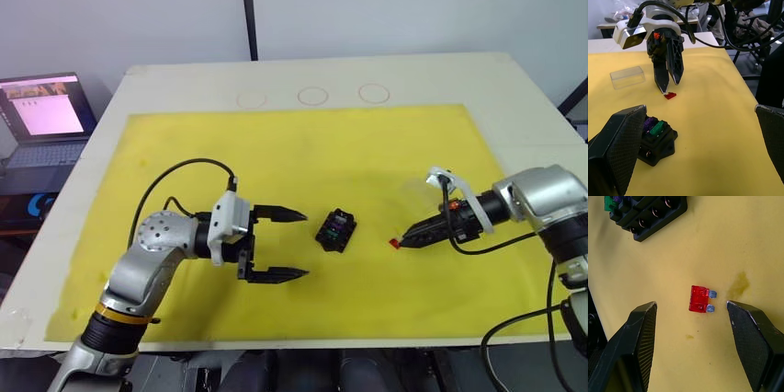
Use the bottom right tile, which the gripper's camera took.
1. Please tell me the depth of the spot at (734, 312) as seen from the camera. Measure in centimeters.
9.9
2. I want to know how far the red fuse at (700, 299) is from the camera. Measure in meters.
0.111
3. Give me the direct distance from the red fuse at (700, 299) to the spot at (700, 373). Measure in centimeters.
5.3
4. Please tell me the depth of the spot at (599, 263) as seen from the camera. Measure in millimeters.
228
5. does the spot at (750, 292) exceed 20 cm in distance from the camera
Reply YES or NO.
NO
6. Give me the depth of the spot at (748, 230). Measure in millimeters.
97
